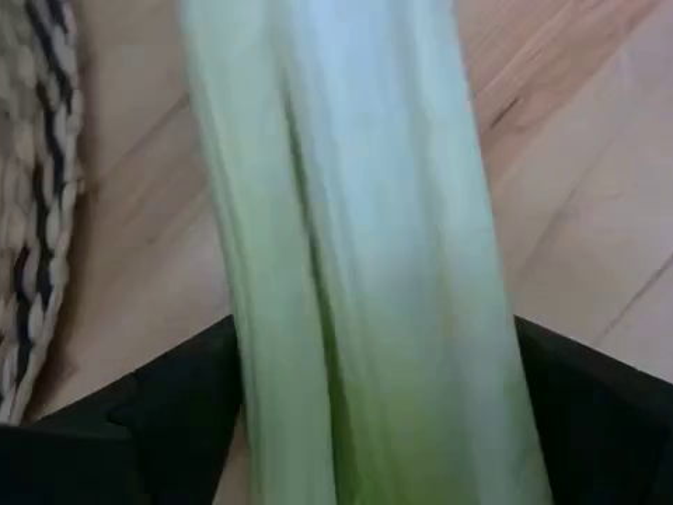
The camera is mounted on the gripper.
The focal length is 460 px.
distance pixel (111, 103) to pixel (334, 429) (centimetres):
10.4
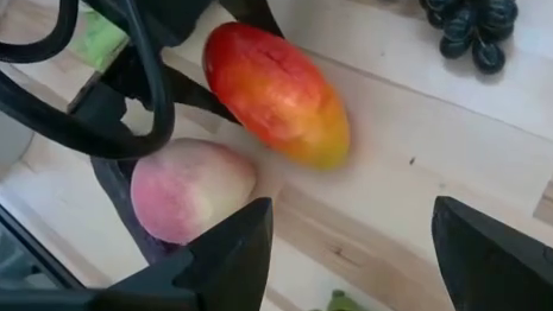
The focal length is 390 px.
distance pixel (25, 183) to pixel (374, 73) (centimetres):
39.7
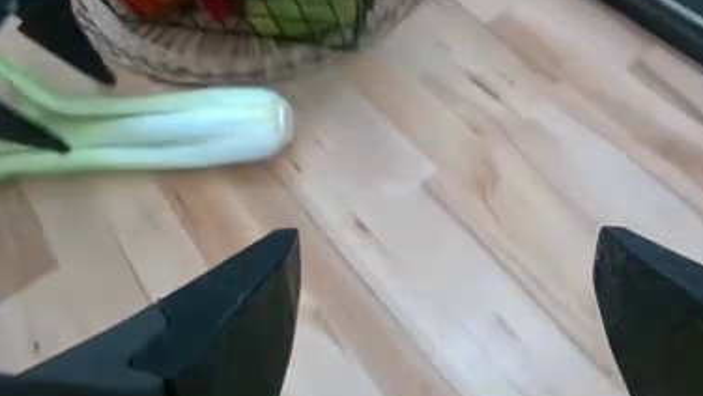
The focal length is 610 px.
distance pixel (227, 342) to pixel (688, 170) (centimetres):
43.8
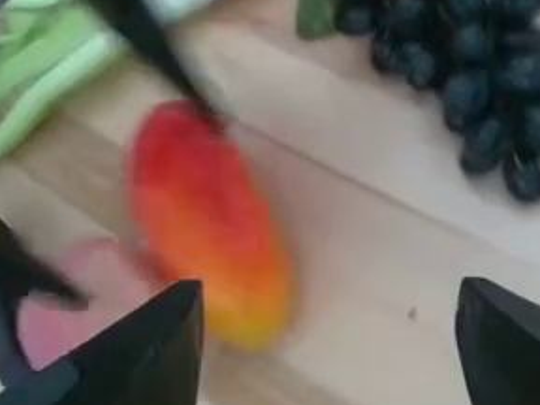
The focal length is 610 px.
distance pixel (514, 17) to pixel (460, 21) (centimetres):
2.1
